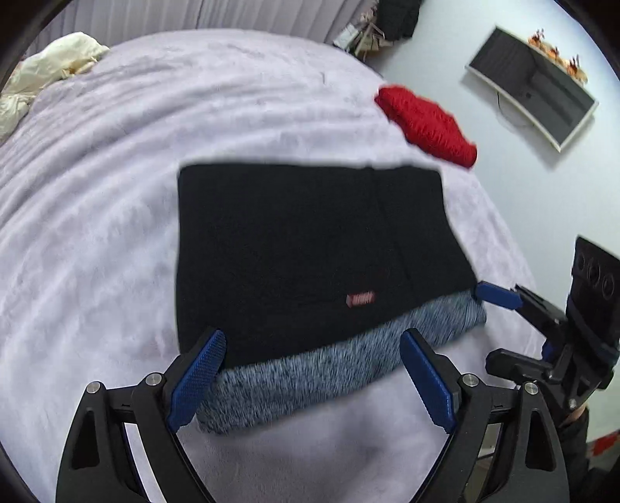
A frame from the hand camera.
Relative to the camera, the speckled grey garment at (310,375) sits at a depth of 0.119m.
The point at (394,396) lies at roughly 0.165m from the camera.
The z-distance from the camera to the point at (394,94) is 0.428m.
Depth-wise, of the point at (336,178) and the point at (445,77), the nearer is the point at (336,178).
